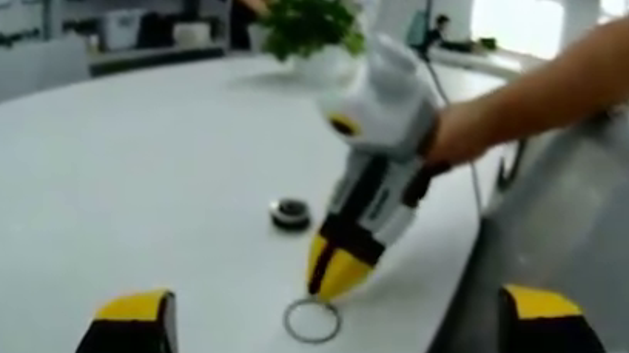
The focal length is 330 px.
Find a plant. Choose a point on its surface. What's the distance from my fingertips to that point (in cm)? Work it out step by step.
Where the fingertips would meet: pixel (339, 296), depth ~ 11.6 cm
Plant: pixel (306, 23), depth ~ 89.8 cm
Ahead = object depth - fingertip depth = 89.8 - 11.6 = 78.2 cm
Right of the fingertips ~ -7.3 cm
Down from the fingertips ~ -39.8 cm
Distance = sqrt(ahead**2 + right**2 + down**2) = sqrt(78.2**2 + (-7.3)**2 + (-39.8)**2) = 88.0 cm
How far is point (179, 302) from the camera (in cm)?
22.4
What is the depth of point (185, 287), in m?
0.241
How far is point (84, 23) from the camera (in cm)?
190.7
